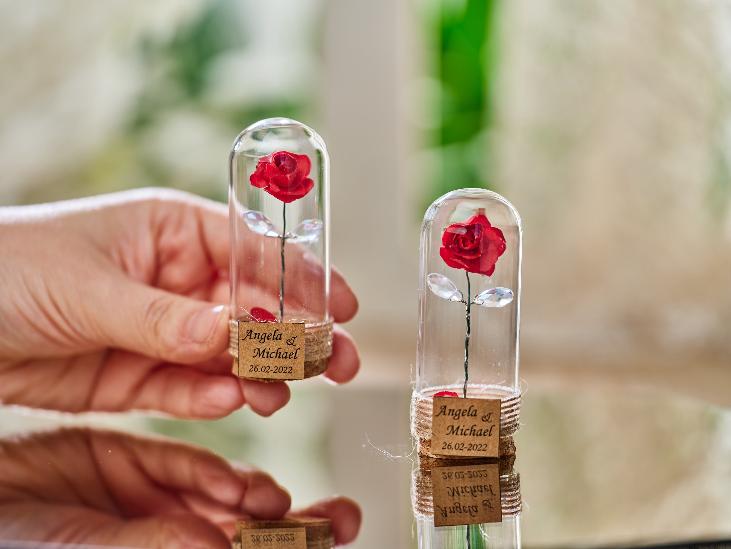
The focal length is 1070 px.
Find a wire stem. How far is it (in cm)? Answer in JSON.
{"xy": [466, 343], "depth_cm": 32.4}
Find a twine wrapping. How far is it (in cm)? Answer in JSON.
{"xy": [472, 392], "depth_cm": 33.6}
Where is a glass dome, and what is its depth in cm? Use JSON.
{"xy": [279, 228], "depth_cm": 37.0}
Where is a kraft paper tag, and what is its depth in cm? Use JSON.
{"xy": [466, 427], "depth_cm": 30.9}
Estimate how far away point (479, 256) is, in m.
0.320
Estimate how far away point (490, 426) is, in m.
0.309
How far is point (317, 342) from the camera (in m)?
0.348
